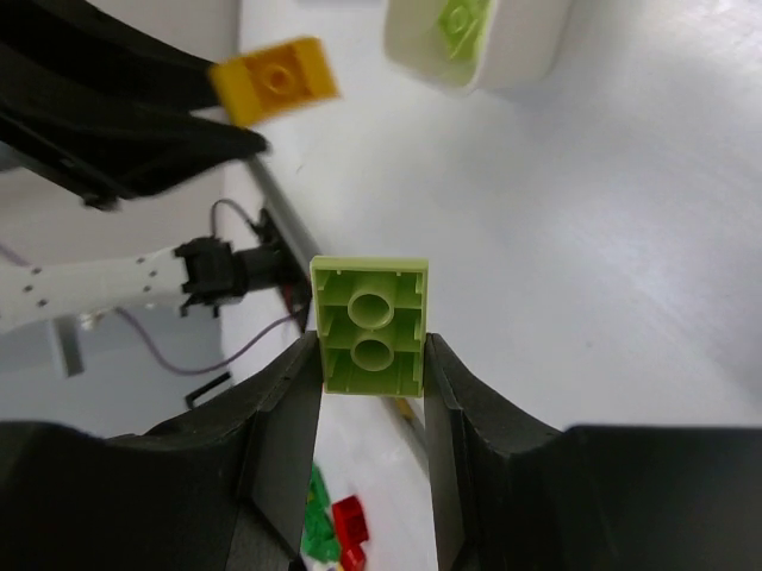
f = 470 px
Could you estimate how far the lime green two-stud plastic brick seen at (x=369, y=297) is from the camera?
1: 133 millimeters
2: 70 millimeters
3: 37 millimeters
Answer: 1
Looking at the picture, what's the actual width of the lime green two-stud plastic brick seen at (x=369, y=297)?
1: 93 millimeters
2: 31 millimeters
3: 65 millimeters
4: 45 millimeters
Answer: 2
